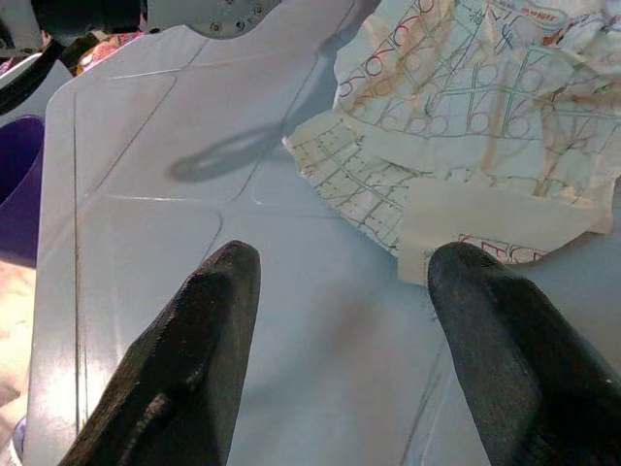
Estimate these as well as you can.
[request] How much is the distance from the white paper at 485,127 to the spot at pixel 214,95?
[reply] About 6.7 inches
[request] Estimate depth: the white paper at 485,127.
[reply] About 5.6 inches
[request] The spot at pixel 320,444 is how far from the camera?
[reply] About 4.5 inches
